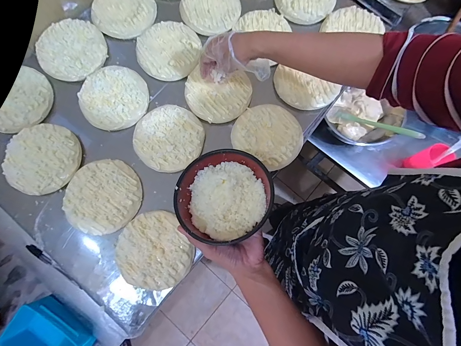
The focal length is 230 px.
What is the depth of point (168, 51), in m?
0.54
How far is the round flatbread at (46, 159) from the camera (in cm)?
47.6
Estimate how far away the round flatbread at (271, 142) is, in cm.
49.0
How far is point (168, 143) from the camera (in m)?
0.49
